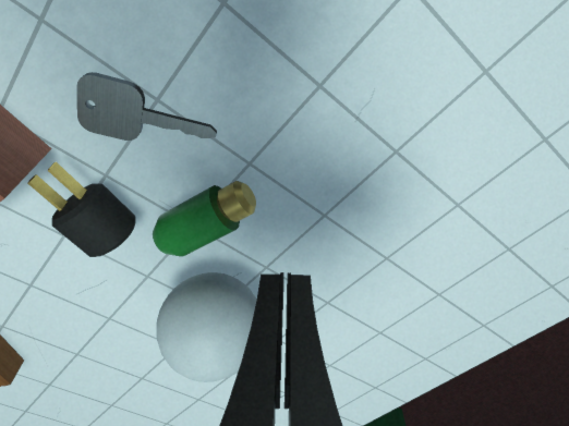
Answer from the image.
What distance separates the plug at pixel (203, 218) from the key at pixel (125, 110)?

5.7 centimetres.

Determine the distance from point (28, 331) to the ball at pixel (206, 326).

15.1 centimetres.

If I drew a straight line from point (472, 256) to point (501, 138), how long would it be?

7.6 centimetres.

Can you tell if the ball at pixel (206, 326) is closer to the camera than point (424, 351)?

Yes.

